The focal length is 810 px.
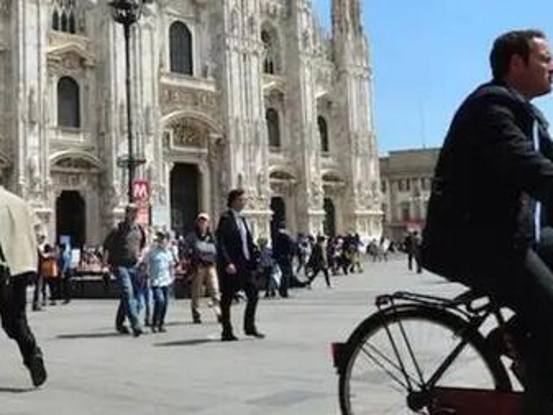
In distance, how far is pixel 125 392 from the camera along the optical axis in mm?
5649

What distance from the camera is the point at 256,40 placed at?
37.8 m

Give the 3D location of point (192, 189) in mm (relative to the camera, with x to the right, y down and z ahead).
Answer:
(-3781, -840, 36740)

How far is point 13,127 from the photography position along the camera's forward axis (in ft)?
97.4

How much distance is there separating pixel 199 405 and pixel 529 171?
305 cm

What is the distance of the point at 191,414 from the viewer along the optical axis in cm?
479

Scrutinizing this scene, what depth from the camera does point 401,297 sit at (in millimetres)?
3199

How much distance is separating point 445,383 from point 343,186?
3929 centimetres

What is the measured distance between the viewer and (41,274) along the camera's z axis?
1708 centimetres

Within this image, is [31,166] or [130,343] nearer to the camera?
[130,343]

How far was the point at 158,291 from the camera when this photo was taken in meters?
10.5

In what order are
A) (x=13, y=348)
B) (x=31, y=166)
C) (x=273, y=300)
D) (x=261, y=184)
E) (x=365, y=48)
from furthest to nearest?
(x=365, y=48) > (x=261, y=184) > (x=31, y=166) > (x=273, y=300) > (x=13, y=348)

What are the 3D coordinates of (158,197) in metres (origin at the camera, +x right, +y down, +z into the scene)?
(-4.82, -0.42, 33.18)

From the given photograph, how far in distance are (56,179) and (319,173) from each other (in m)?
13.6

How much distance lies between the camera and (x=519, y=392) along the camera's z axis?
2781 mm

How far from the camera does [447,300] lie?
3040 millimetres

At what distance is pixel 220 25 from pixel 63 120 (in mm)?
8856

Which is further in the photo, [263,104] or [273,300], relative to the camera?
[263,104]

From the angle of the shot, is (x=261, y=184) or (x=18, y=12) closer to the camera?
(x=18, y=12)

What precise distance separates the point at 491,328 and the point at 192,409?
244 centimetres

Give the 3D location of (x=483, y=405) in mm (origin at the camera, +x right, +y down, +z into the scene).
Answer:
(718, 687, 2883)

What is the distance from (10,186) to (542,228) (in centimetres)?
2870

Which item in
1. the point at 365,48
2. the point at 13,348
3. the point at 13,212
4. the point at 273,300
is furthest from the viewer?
the point at 365,48
